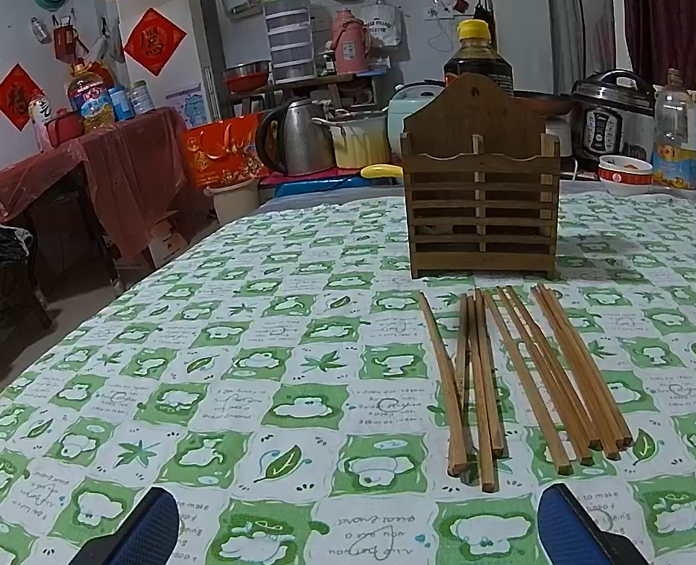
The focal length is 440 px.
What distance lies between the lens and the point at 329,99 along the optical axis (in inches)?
86.70

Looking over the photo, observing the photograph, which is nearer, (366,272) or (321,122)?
(366,272)

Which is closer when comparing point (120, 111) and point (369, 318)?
point (369, 318)

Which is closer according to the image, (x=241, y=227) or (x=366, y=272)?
(x=366, y=272)

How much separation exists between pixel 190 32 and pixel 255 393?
257.9 cm

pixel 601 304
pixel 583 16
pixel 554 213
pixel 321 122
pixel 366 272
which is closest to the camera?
pixel 601 304

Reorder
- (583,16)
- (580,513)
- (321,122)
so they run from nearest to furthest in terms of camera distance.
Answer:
(580,513)
(321,122)
(583,16)

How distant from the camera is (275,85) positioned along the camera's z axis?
2.19 metres

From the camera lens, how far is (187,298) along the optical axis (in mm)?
441

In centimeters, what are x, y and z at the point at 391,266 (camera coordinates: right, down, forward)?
(4.4, -1.7, 45.5)

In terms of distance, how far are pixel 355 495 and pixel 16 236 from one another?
1.83m

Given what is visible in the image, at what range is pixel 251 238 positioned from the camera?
663 millimetres

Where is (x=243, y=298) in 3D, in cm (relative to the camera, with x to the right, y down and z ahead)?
(-10.0, 1.4, 41.7)

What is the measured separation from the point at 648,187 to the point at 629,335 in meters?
0.63

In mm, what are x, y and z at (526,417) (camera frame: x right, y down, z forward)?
(98, 71, 219)

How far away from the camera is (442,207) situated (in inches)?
15.84

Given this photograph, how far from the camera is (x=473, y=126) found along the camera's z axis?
0.42 meters

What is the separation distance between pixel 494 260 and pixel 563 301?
3.17 inches

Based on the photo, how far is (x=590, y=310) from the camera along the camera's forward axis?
328mm

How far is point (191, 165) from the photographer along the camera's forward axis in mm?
2144

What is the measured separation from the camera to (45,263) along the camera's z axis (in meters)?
2.07

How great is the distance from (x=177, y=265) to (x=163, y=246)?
167.3 cm

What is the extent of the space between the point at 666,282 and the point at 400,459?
1.164ft
